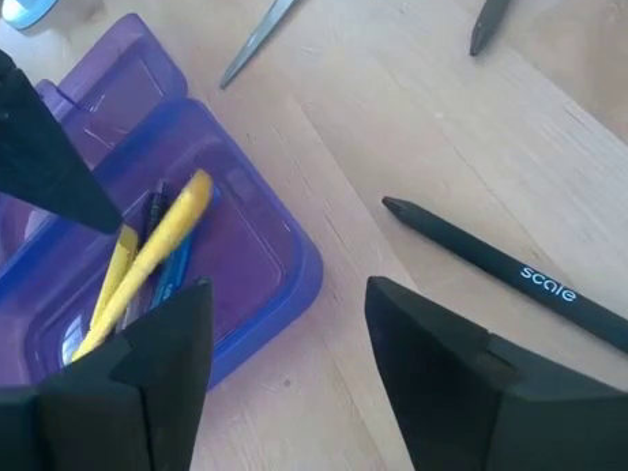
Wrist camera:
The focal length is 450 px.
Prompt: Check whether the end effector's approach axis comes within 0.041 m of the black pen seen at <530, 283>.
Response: no

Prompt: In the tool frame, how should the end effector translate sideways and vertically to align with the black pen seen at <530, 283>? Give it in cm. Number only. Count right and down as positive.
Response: 9, 2

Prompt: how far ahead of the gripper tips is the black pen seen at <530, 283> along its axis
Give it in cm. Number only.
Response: 5

